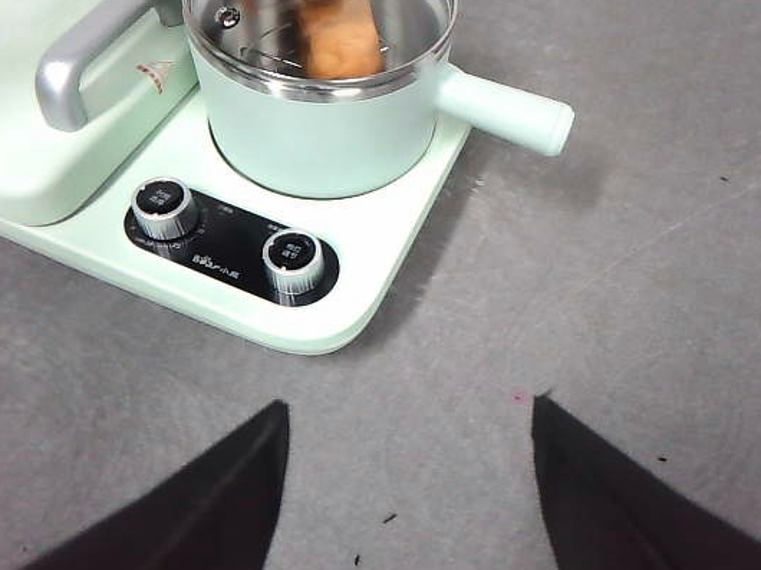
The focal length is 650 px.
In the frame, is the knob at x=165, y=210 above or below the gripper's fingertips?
above
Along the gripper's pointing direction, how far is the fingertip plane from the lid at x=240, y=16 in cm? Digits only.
32.1
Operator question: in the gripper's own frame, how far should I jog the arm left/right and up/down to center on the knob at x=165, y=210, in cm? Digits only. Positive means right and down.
-13.8, 3.2
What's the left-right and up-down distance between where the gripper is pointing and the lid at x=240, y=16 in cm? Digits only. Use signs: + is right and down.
-10.3, -7.0
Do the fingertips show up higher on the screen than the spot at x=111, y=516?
yes
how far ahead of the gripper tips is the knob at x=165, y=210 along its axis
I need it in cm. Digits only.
25.0
